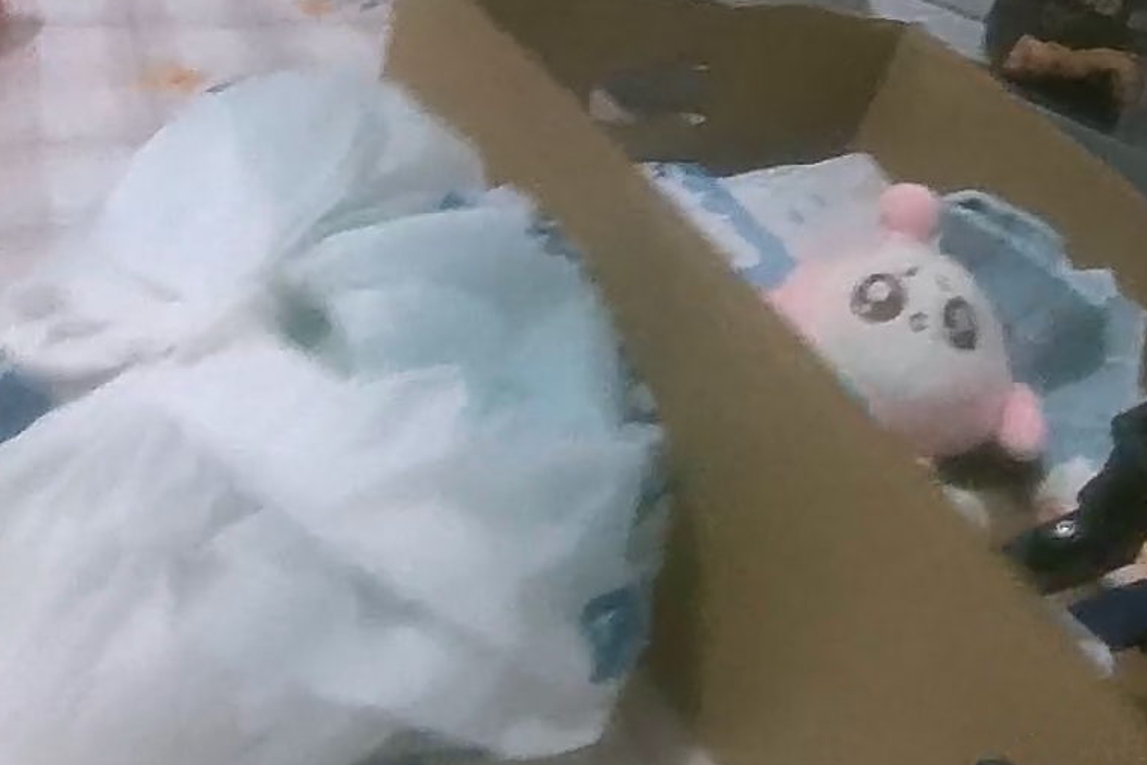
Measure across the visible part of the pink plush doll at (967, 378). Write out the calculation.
Physical size ~ 10.4 cm
Endpoints: (856, 251), (1035, 456)
Size in pixels = sqrt((1035 - 856)**2 + (456 - 251)**2) = 272 px
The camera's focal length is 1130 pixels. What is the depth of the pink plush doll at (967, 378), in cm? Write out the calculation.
Distance = focal length * physical size / size in pixels = 1130 * 10.4 / 272 = 43.2 cm
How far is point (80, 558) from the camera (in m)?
0.21
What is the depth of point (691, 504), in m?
0.30
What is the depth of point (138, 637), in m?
0.21
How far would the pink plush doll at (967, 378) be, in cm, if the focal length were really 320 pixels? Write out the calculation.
Distance = focal length * physical size / size in pixels = 320 * 10.4 / 272 = 12.2 cm
